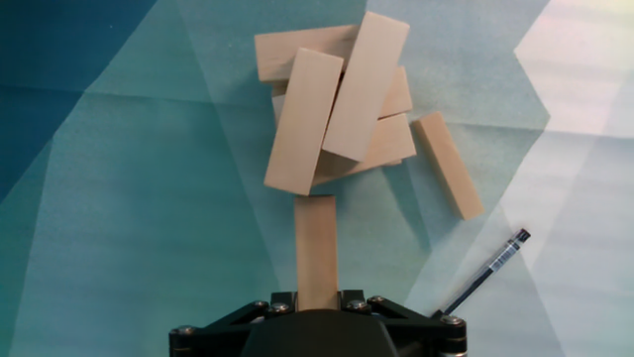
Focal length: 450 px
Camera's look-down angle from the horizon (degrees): 86 degrees
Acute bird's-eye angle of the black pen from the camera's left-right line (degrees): 46 degrees
